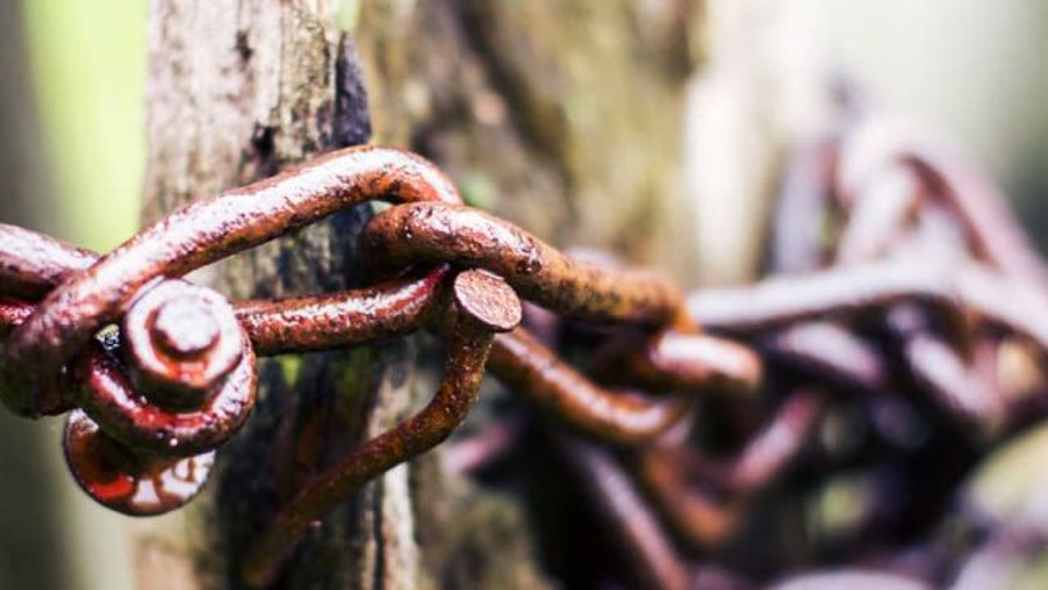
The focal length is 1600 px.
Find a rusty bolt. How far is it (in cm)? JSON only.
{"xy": [180, 343], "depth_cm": 18.8}
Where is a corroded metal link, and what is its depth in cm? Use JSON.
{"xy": [519, 263], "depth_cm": 21.0}
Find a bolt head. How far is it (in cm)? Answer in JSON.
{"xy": [185, 328], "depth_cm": 18.8}
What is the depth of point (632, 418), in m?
0.261
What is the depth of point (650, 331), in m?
0.263
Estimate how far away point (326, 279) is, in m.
0.239
